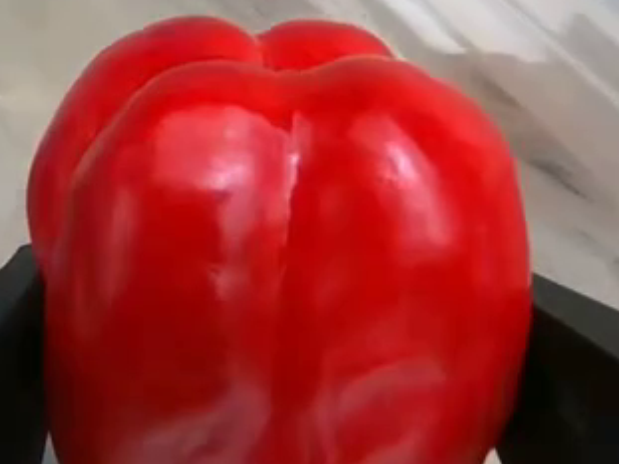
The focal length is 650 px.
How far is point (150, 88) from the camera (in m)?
0.080
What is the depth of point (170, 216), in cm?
7.3
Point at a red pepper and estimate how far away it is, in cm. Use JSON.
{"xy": [279, 222], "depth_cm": 7.3}
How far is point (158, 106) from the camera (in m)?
0.076
